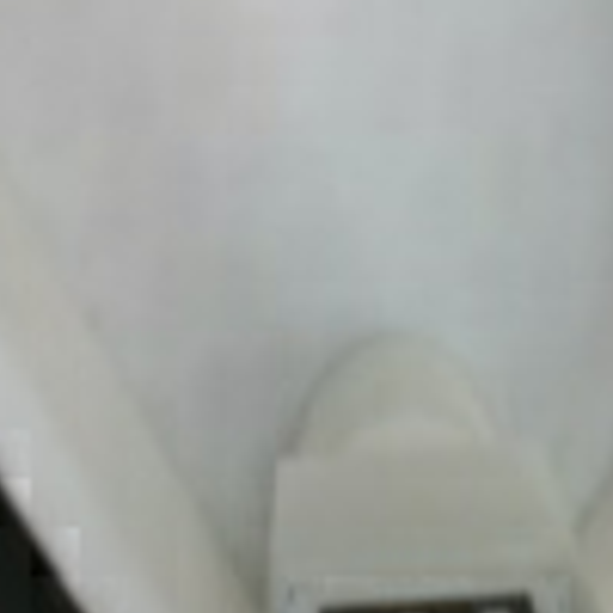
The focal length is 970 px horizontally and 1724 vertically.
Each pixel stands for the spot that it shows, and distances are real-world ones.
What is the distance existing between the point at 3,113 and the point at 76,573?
42 millimetres

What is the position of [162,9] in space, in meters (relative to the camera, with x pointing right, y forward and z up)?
(-0.020, 0.137, 0.023)

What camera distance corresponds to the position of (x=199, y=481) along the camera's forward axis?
145mm

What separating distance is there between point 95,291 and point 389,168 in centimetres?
4.3

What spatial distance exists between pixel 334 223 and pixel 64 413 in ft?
0.134

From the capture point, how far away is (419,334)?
0.142 m

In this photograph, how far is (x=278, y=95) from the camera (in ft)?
0.454

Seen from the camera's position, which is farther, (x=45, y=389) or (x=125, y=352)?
(x=125, y=352)

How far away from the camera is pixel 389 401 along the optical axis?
0.128 metres

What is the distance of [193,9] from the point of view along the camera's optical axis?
0.137 metres

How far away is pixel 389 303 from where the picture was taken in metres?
0.142

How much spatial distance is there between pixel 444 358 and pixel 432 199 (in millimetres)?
13

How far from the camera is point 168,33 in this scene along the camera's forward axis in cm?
13.7

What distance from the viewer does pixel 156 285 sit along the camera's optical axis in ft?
0.465

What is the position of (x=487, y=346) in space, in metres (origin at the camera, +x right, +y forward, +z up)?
(0.027, 0.142, -0.003)

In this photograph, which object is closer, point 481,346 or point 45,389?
point 45,389

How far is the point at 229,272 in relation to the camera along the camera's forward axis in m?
0.141

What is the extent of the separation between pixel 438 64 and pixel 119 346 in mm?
51

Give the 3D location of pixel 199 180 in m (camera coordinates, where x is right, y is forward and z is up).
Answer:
(-0.015, 0.140, 0.010)

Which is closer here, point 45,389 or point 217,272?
point 45,389
